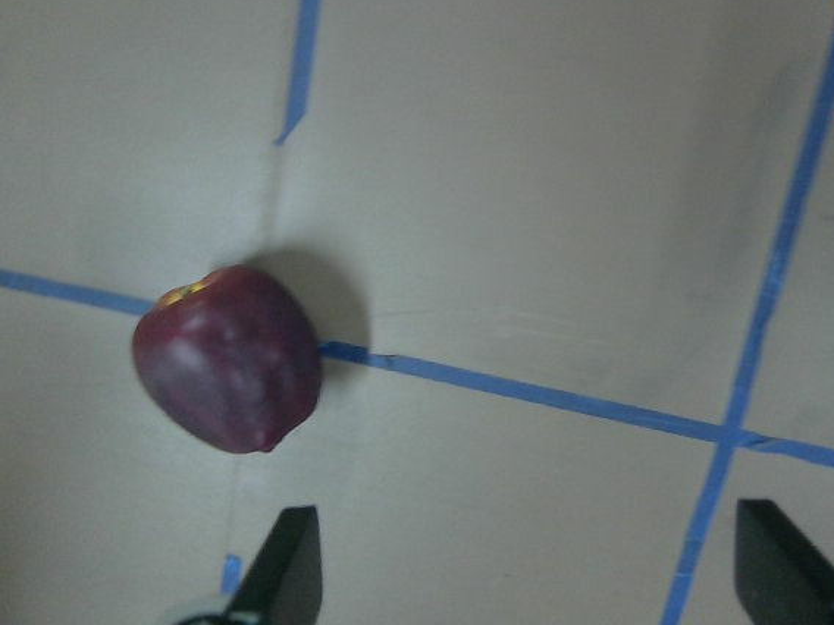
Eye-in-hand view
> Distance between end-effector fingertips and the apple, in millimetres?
182
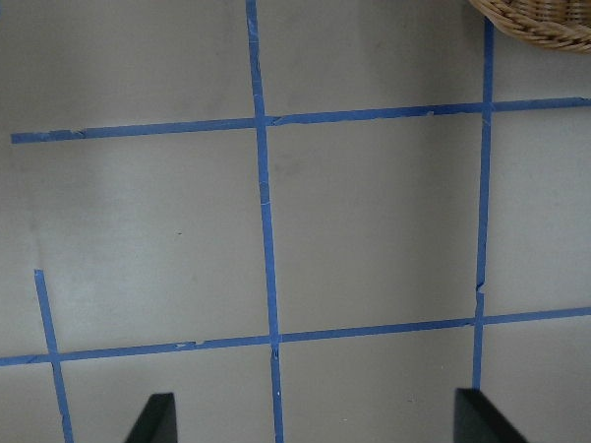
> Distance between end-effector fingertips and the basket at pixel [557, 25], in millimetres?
434
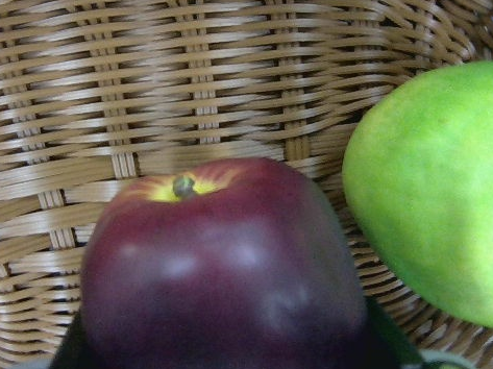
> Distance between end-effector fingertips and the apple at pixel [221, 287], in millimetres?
47
